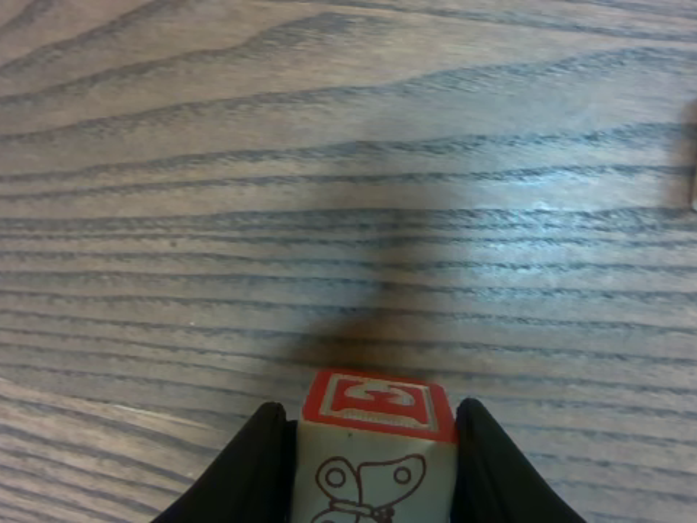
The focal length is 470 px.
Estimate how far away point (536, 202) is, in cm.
12.1
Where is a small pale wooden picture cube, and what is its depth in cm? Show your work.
Position in the image: (376, 427)
Opposite edges: (298, 446), (455, 446)
Apparent size = 455 - 298 = 157 px
Physical size ~ 2.7 cm
Depth = focal length * physical size / apparent size = 470 * 2.7 / 157 = 8.1 cm
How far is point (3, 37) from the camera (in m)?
0.141
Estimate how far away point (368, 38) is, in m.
0.127
